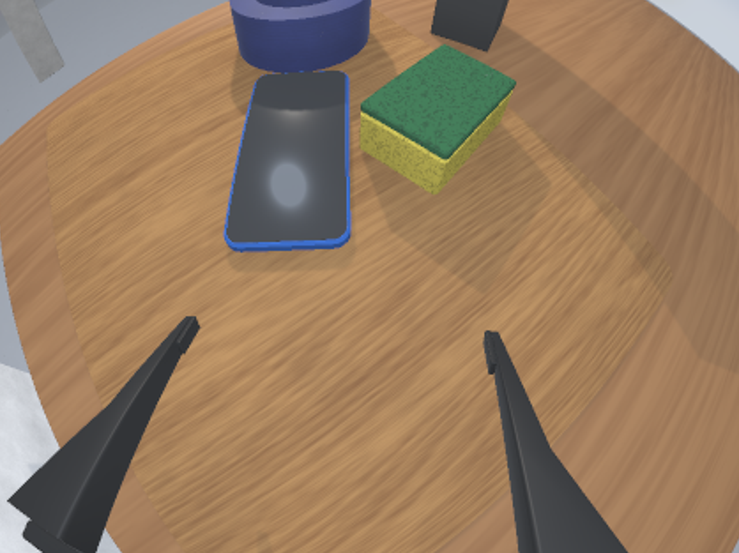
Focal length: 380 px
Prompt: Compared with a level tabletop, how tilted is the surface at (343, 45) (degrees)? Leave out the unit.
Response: 90

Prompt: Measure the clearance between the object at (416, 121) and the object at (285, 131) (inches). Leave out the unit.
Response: 0.3

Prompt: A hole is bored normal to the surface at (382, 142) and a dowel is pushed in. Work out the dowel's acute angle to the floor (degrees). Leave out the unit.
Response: 0

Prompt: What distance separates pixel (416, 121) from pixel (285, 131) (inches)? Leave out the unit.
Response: 3.3

